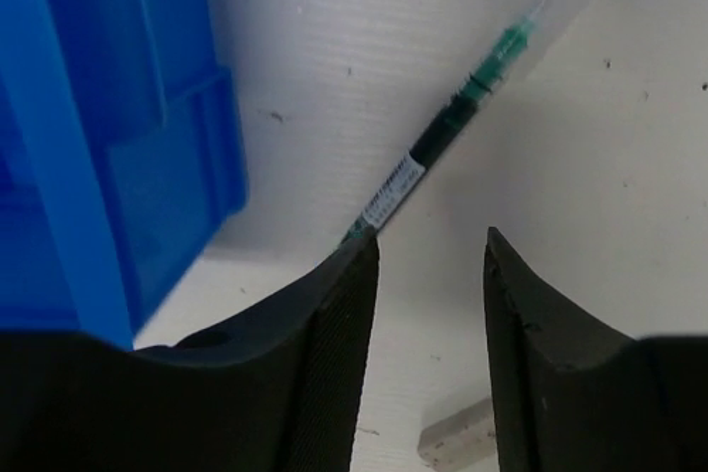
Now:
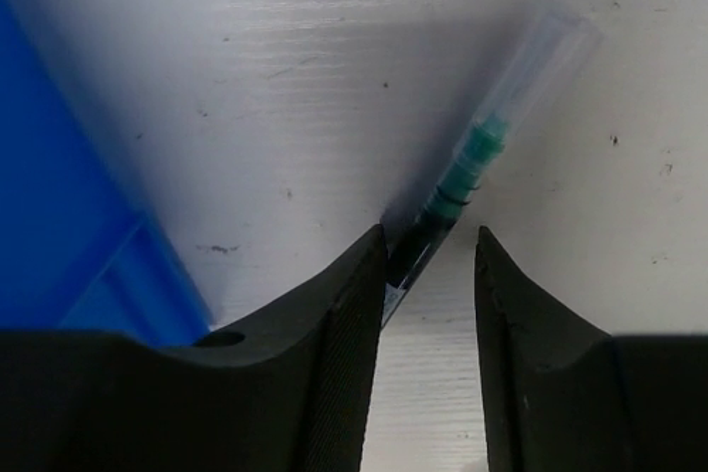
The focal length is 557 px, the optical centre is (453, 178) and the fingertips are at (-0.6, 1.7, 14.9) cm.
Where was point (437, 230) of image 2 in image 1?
[464, 112]
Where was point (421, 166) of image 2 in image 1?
[461, 57]
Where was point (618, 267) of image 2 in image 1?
[596, 187]
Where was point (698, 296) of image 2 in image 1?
[657, 228]
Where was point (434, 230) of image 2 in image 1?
[461, 112]
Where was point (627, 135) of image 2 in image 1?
[618, 61]
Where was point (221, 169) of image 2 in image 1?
[302, 40]
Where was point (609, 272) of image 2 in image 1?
[589, 192]
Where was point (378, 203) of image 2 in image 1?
[419, 89]
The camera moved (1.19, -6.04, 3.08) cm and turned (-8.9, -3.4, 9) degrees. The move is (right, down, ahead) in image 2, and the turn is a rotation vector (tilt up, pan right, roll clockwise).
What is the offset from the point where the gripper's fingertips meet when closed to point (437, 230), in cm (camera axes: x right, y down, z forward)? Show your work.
Match in image 1: (464, 112)
Lens distortion: small
Corrected for the turn = (464, 112) rotated by (8.9, 3.4, -9) degrees = (480, 18)
Parallax in y = 18 - 230 = -212 px
Pixels from centre = 18 - 178 = -160 px
Depth = (focal length * move down - pixels from centre * move ahead) / parallax = (557 * (-6.04) - (-160) * 3.08) / (-212) = (-3364.28 - (-492.8)) / (-212) = -2871.48 / (-212) = 13.5 cm
Right of the camera = (x - centre x) * depth / focal length = (437 - 453) * 13.5 / 557 = -0.4 cm
Down from the camera = (y - centre y) * depth / focal length = (230 - 178) * 13.5 / 557 = 1.3 cm
From the fingertips = (right, down, depth) - fingertips = (-0.4, 1.3, 13.5) - (-0.6, 1.7, 14.9) = (0.2, -0.4, -1.4) cm
Between the fingers? maybe
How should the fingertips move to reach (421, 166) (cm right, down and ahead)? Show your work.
Match in image 1: (461, 57)
Lens distortion: small
Corrected for the turn = (461, 57) rotated by (8.9, 3.4, -9) degrees = (468, -40)
Parallax in y = -40 - 166 = -206 px
Pixels from centre = -40 - 178 = -218 px
Depth = (focal length * move down - pixels from centre * move ahead) / parallax = (557 * (-6.04) - (-218) * 3.08) / (-206) = (-3364.28 - (-671.44)) / (-206) = -2692.84 / (-206) = 13.1 cm
Right of the camera = (x - centre x) * depth / focal length = (421 - 453) * 13.1 / 557 = -0.8 cm
Down from the camera = (y - centre y) * depth / focal length = (166 - 178) * 13.1 / 557 = -0.3 cm
From the fingertips = (right, down, depth) - fingertips = (-0.8, -0.3, 13.1) - (-0.6, 1.7, 14.9) = (-0.2, -2.0, -1.8) cm
Between the fingers? no
